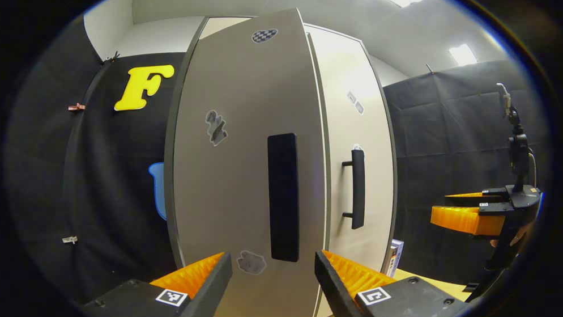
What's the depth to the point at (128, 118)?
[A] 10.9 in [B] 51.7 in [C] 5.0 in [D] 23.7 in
[D]
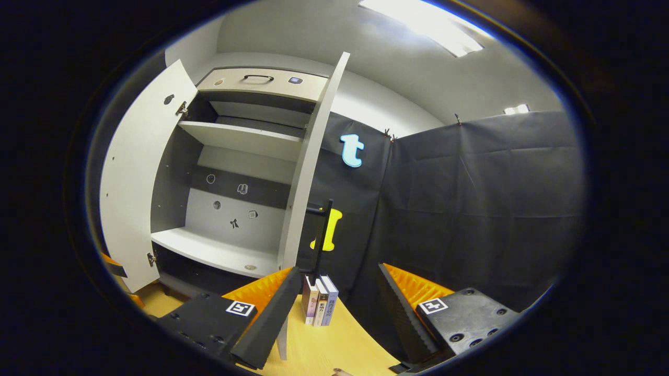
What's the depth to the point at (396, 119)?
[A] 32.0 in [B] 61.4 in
[B]
